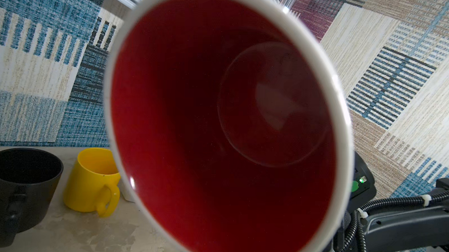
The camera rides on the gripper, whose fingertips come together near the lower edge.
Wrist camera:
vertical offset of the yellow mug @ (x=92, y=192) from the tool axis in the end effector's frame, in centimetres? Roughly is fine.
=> The gripper should go 16 cm down.
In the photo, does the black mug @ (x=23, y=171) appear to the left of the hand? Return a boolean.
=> true
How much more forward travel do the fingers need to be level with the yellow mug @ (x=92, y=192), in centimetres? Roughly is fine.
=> The yellow mug @ (x=92, y=192): 21 cm.
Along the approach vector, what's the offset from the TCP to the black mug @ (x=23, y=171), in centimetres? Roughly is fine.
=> The black mug @ (x=23, y=171): 20 cm.
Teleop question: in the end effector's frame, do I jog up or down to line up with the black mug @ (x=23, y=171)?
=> Move down.
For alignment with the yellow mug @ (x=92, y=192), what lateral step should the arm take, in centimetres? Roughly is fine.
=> Just about 28 cm to the left.
